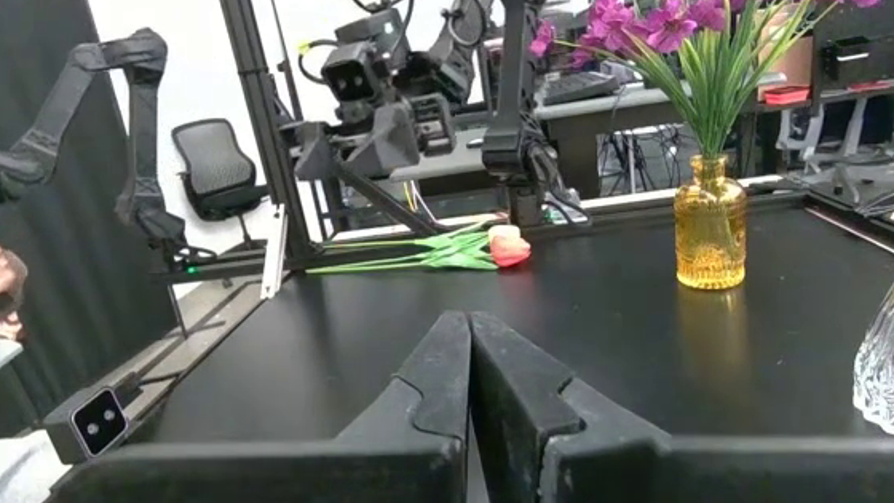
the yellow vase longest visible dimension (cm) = 12.9
